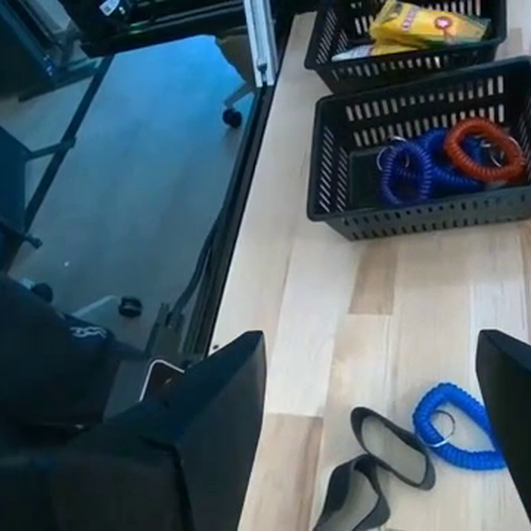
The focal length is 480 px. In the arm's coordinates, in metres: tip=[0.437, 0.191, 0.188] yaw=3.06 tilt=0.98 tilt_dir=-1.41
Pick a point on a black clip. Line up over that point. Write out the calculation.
Black clip: pixel (373, 456)
Going straight down, the gripper lands at: (473, 480)
Offset right in the image ≈ -0.051 m
Offset up in the image ≈ 0.013 m
Image right, in the arm's axes = (cos(yaw), sin(yaw)) = (cos(3.06), sin(3.06)) = (-0.997, 0.082)
Image up, in the arm's axes = (-sin(yaw), cos(yaw)) = (-0.082, -0.997)
Move = offset right × image right + offset up × image up = -0.051 × (-0.997, 0.082) + 0.013 × (-0.082, -0.997) = (0.050, -0.017) m
Target = tip + move = (0.437, 0.191) + (0.050, -0.017) = (0.487, 0.174) m
Distance to move = √(0.050² + (-0.017)²) = 0.053 m
Lined up before moving (within 0.02 m)? 0.053 ≥ 0.02, so no
